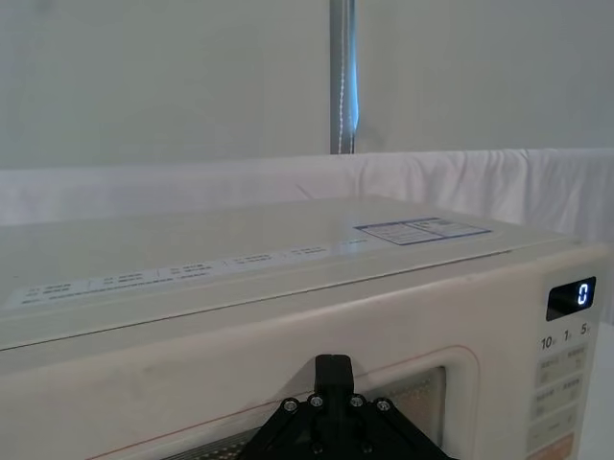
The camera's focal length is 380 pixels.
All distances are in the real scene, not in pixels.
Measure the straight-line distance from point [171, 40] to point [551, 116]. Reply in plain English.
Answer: Point [551, 116] lies at a distance from point [171, 40] of about 0.967 m.
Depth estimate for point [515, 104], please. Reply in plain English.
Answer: Looking through the camera, point [515, 104] is about 0.971 m away.
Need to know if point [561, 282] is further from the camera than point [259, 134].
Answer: no
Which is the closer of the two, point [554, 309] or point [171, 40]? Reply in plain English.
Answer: Between point [554, 309] and point [171, 40], the lens is nearest to point [554, 309].
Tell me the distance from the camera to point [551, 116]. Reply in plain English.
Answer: Relative to the camera, point [551, 116] sits at a depth of 1.021 m.
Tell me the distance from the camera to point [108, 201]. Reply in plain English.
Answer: The range from the camera to point [108, 201] is 0.448 m.
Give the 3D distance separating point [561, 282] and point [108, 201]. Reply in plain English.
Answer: The 3D distance between point [561, 282] and point [108, 201] comes to 0.457 m.
